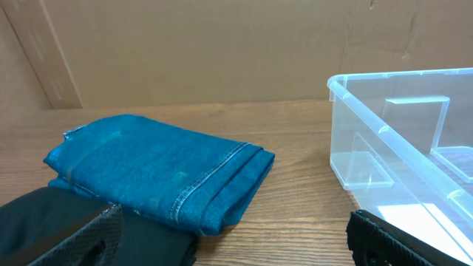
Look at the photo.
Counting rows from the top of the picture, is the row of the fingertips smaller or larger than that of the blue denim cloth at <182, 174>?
larger
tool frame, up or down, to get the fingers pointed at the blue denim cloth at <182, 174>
down
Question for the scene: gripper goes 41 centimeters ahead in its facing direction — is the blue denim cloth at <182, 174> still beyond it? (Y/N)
N
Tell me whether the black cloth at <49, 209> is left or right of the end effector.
left
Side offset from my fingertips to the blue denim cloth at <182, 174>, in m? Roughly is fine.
left 0.07 meters
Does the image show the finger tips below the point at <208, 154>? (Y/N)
Y
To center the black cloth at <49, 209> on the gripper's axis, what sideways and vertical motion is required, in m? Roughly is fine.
left 0.22 meters, down 0.13 meters
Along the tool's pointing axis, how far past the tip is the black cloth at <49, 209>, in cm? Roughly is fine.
about 14 centimeters
